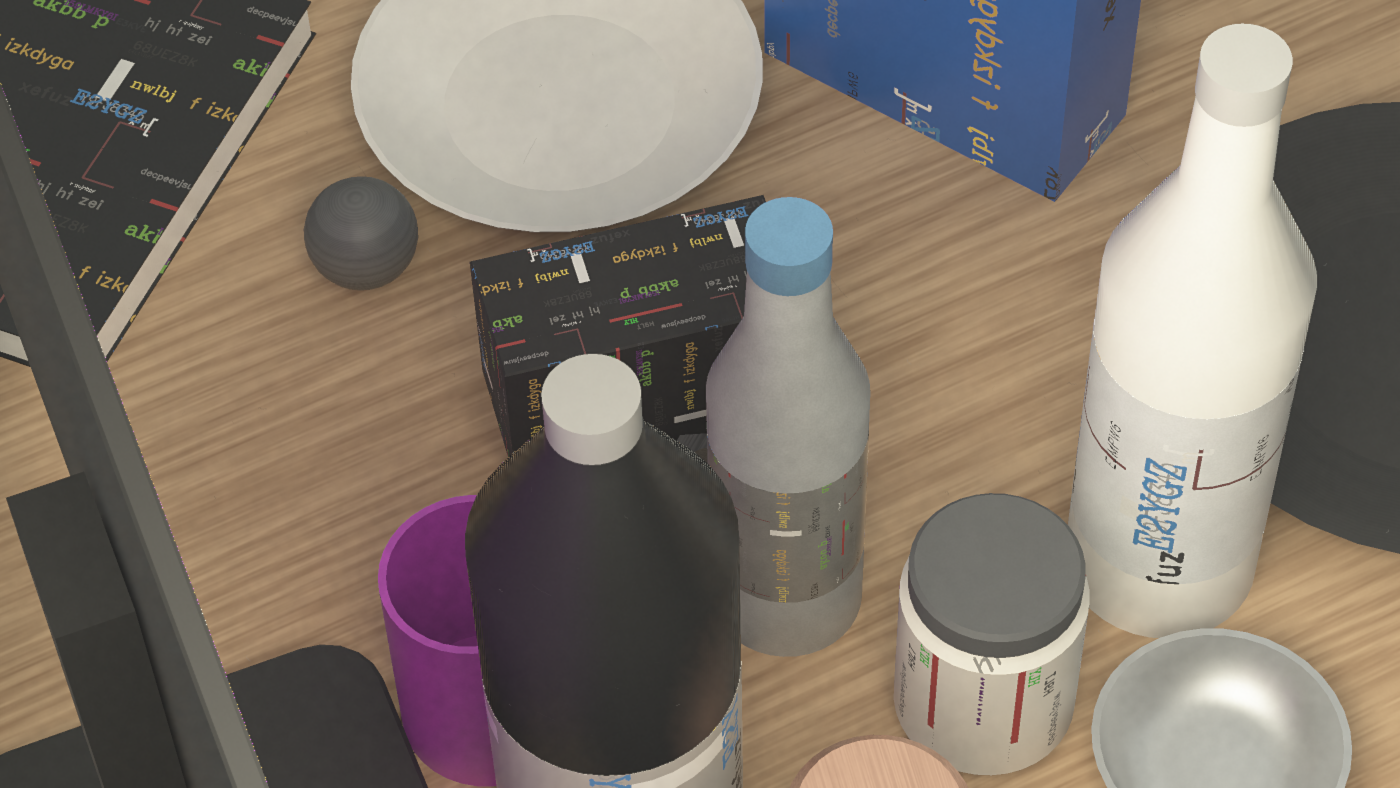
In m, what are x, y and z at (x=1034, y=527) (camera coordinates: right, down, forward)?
(0.123, 0.049, 1.235)

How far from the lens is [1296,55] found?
149.9cm

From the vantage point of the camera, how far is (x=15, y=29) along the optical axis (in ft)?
4.894

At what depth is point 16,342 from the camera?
55.23 inches

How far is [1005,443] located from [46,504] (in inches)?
18.74

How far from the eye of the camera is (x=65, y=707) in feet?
4.313

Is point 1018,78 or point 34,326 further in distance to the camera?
point 1018,78

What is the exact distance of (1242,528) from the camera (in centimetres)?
127.3

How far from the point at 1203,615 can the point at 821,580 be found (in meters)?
0.154

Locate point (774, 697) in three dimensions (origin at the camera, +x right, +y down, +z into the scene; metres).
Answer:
(0.029, 0.118, 1.312)

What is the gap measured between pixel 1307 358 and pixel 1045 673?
0.783ft

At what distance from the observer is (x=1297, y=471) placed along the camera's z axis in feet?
4.442

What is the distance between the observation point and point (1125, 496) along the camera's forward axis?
125.7 centimetres

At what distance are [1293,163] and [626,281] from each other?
30.9 cm

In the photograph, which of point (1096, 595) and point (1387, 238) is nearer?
point (1096, 595)

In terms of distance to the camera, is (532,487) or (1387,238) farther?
(1387,238)

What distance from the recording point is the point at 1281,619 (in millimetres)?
1328
